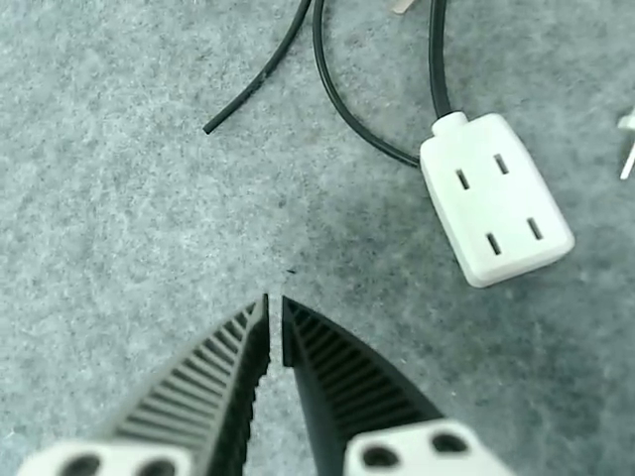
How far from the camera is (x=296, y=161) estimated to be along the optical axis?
0.17 meters

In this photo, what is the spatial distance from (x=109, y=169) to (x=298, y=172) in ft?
0.28

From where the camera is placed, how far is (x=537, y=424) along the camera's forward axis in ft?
0.46

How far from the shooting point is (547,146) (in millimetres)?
151

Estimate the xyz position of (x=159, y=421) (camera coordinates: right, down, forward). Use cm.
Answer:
(-2.8, 3.3, 8.1)

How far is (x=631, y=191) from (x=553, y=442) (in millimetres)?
83

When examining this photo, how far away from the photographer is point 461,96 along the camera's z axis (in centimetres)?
16.0

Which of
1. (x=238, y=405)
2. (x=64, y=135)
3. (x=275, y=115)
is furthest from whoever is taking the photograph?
(x=64, y=135)

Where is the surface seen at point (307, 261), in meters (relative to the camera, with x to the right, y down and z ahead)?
(-0.003, 0.009, 0.167)

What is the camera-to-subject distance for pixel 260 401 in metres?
0.16

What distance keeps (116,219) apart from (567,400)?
0.594 feet

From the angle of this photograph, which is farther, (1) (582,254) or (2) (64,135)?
(2) (64,135)

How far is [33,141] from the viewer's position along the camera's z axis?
0.21 meters

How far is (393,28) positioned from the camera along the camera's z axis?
0.559 feet

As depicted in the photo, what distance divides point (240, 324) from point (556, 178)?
4.45 inches

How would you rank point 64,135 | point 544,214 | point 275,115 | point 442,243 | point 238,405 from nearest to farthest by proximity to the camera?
point 238,405, point 544,214, point 442,243, point 275,115, point 64,135

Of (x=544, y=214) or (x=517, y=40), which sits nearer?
(x=544, y=214)

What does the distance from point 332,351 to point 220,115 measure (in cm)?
11.8

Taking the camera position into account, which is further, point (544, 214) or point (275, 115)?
point (275, 115)

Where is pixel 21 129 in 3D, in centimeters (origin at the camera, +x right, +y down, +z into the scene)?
(-13.9, -5.1, 21.3)

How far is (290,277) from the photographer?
16.8 centimetres

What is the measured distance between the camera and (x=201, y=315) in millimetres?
176

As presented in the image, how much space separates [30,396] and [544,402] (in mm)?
201
